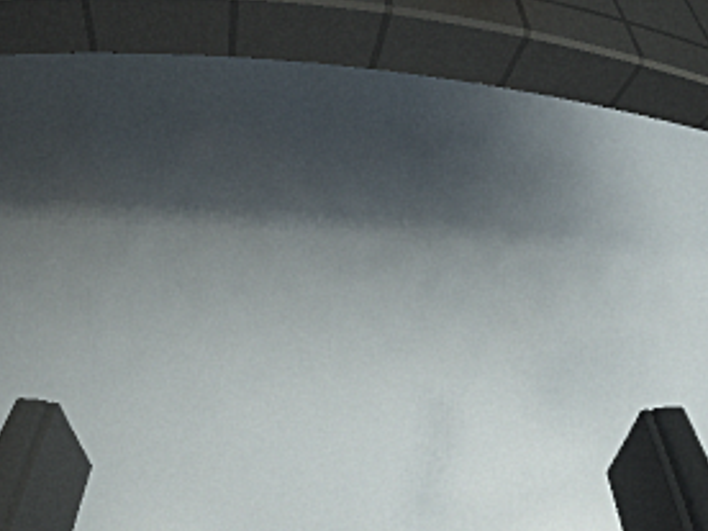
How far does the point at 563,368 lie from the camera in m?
0.881

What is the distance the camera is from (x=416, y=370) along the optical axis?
32.96 inches

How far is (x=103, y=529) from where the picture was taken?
65.9 cm

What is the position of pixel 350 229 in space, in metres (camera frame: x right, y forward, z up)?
(-0.006, 0.924, 0.055)

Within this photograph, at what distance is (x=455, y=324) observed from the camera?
34.71 inches

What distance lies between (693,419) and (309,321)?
0.664 metres

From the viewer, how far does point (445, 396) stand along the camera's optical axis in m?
0.827

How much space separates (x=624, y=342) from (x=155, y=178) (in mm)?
805

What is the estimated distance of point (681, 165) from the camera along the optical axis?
1159 mm

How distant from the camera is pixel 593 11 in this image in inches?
8.14

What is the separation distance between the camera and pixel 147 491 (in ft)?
2.275

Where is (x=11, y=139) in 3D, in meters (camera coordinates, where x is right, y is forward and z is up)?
(-0.577, 0.890, 0.217)

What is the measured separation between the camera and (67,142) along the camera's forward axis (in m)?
0.906

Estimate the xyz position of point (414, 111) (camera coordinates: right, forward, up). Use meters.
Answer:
(0.109, 1.065, 0.280)
